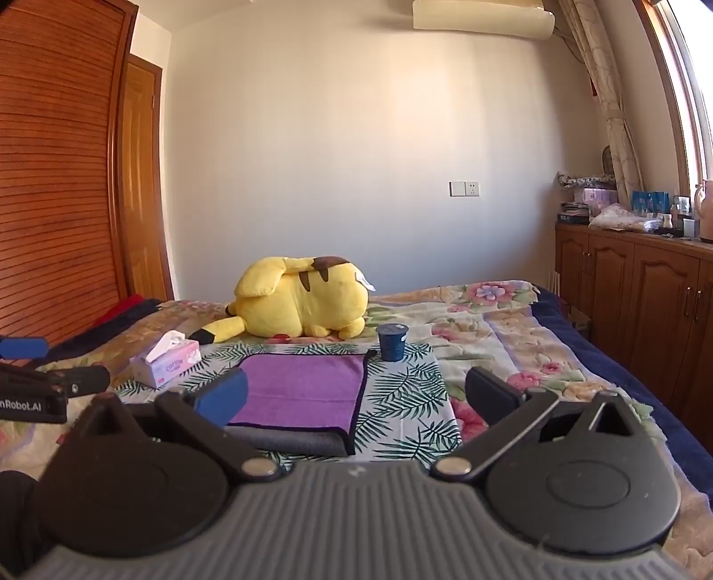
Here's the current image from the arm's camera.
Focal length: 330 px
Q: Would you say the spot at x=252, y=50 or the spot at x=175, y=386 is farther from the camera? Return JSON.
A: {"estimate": "spot at x=252, y=50"}
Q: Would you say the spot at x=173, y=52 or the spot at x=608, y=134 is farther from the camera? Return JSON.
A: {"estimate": "spot at x=173, y=52"}
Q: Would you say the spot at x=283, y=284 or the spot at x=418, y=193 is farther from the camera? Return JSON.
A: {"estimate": "spot at x=418, y=193"}
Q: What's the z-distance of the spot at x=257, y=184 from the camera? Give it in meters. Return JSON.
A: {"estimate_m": 1.81}
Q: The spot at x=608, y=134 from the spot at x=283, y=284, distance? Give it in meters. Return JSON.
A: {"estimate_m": 1.77}
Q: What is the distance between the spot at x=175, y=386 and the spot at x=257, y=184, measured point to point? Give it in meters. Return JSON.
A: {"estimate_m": 1.51}
